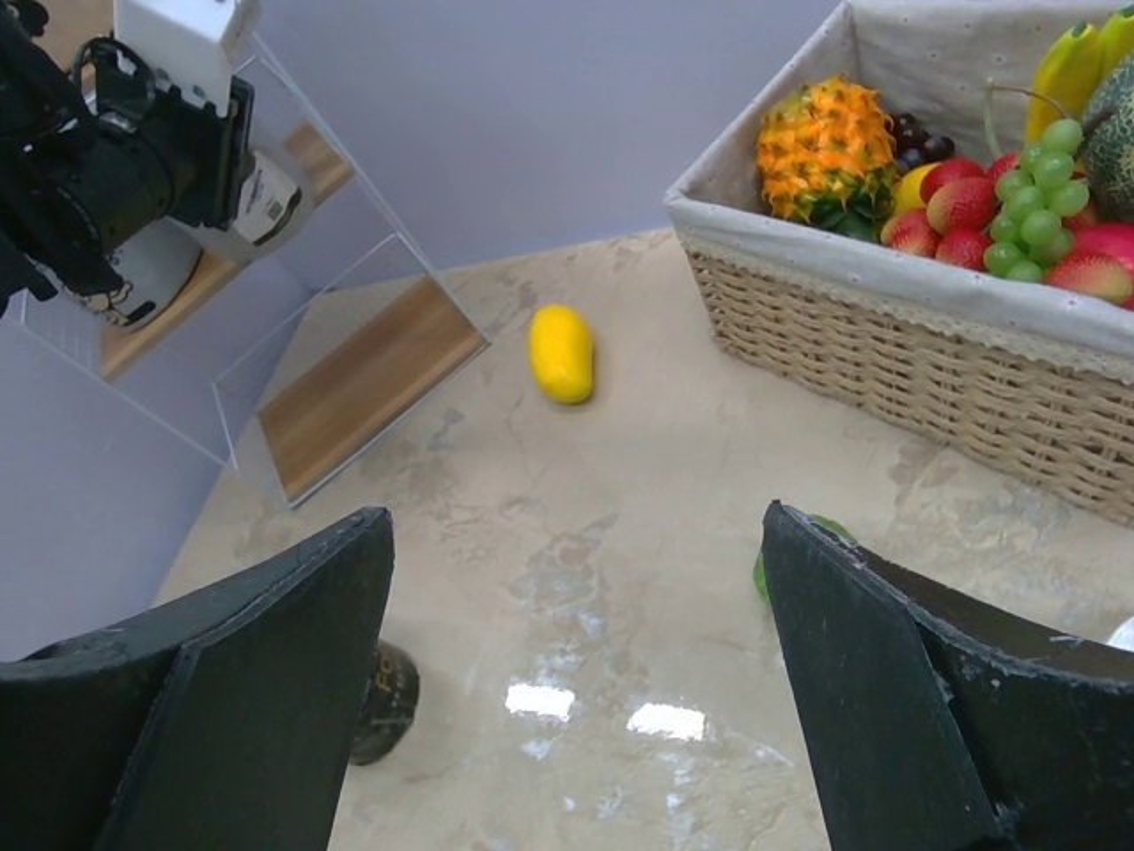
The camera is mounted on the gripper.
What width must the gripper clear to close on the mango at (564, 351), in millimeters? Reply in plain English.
Maybe 65 millimeters.
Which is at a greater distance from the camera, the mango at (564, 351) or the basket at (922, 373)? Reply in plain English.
The mango.
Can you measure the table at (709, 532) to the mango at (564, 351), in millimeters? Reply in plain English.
About 229 millimeters apart.
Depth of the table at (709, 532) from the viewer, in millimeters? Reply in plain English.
561 millimeters.
